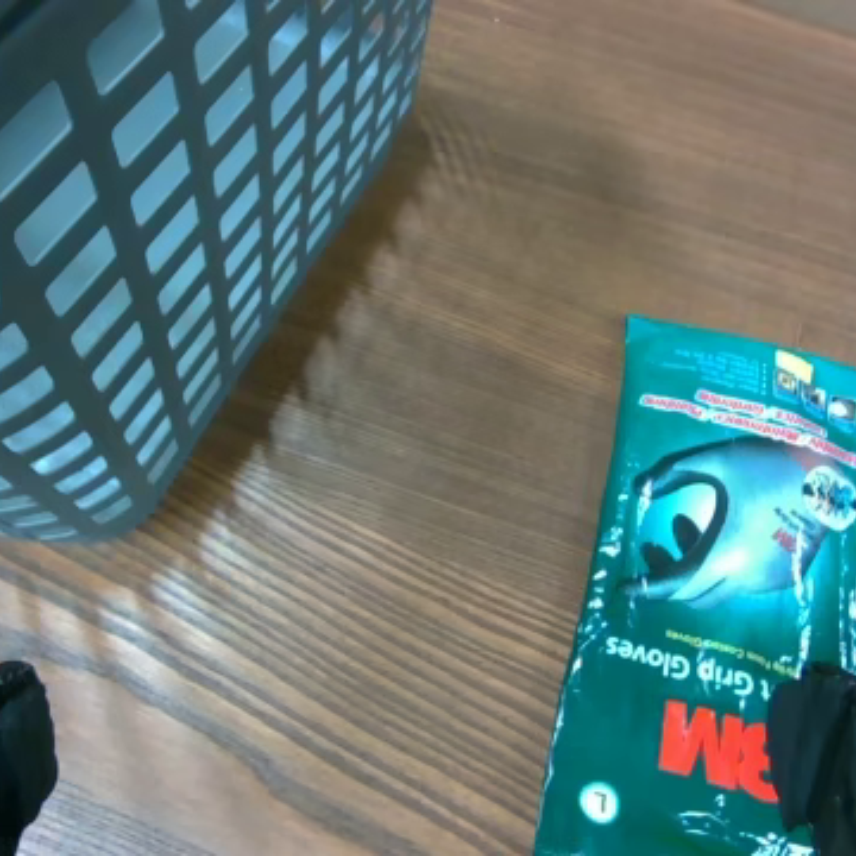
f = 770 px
Q: Suppose the image is cut down the middle and the two halves trade places. Would the teal packet @ [724, 593] then sit in the right-hand half?
A: No.
Q: Sorting detections by x ascending, would the teal packet @ [724, 593] come after or before an object sitting exactly at the image centre?
A: After.
